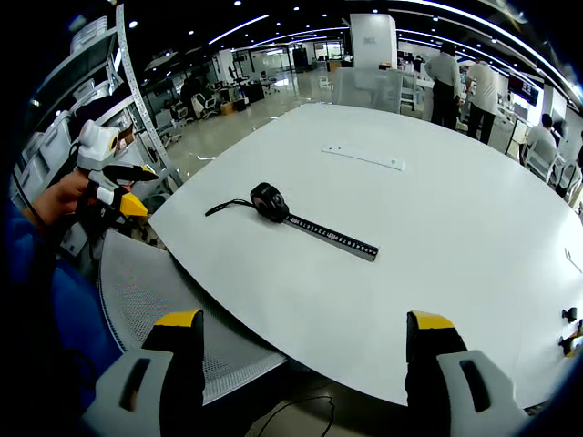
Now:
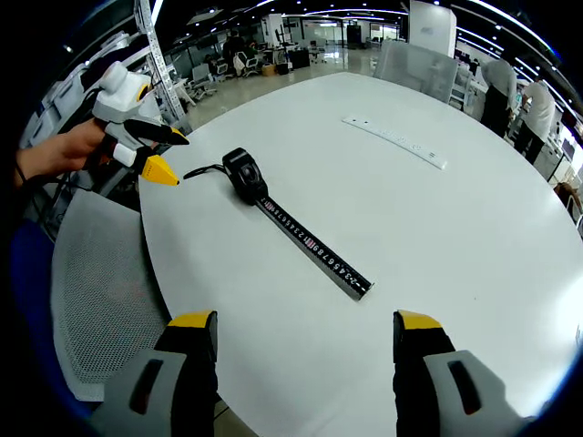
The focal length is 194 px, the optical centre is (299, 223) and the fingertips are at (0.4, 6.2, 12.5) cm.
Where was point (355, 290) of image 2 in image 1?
[370, 254]
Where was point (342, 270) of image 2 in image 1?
[358, 246]
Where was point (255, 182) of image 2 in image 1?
[281, 205]
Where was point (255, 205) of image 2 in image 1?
[282, 222]
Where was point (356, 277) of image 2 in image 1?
[368, 247]
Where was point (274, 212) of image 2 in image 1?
[299, 223]
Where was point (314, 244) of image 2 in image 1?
[335, 235]
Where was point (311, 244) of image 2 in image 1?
[332, 236]
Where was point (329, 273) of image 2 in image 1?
[350, 250]
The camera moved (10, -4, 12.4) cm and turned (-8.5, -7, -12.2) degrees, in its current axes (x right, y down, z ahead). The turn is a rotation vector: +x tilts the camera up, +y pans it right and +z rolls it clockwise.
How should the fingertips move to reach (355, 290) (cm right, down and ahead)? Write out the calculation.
Match in image 1: (370, 254)
Lens distortion: small
Corrected for the turn = (370, 254) rotated by (8.5, 7, 12.2) degrees = (391, 243)
Parallax in y = 243 - 290 = -47 px
Pixels from centre = 243 - 223 = 20 px
Depth = (focal length * move down - pixels from centre * move ahead) / parallax = (194 * (-4) - 20 * 12.4) / (-47) = (-776 - 248) / (-47) = -1024 / (-47) = 21.8 cm
Right of the camera ≈ 6.8 cm
Down from the camera ≈ 8.1 cm
From the fingertips = (right, down, depth) - fingertips = (6.8, 8.1, 21.8) - (0.4, 6.2, 12.5) = (6.4, 1.9, 9.3) cm
Between the fingers? no
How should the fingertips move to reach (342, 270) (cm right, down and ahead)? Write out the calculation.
Match in image 1: (358, 246)
Lens distortion: small
Corrected for the turn = (358, 246) rotated by (8.5, 7, 12.2) degrees = (381, 233)
Parallax in x = 381 - 342 = 39 px
Pixels from centre = 381 - 299 = 82 px
Depth = (focal length * move right - pixels from centre * move ahead) / parallax = (194 * 10 - 82 * 12.4) / 39 = (1940 - 1016.8) / 39 = 923.2 / 39 = 23.7 cm
Right of the camera ≈ 5.5 cm
Down from the camera ≈ 6.0 cm
From the fingertips = (right, down, depth) - fingertips = (5.5, 6.0, 23.7) - (0.4, 6.2, 12.5) = (5.1, -0.2, 11.2) cm
Between the fingers? no
